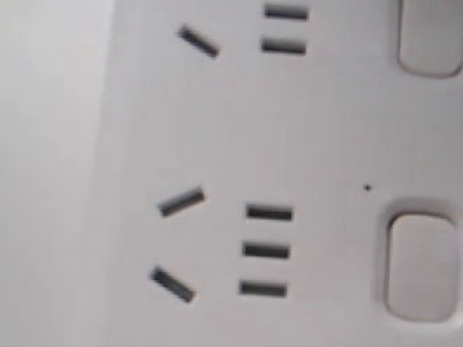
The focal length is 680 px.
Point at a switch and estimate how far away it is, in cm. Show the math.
Location: (424, 251)
Edge pixels: (420, 321), (425, 215)
Size in the image = √((425 − 420)² + (321 − 215)²) = 106 px
True size ≈ 1.7 cm
Distance from the camera = focal length × true size ÷ size in the image = 680 × 1.7 ÷ 106 = 10.9 cm
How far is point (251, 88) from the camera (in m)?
0.11
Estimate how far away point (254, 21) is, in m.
0.12
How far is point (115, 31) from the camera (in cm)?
11.8
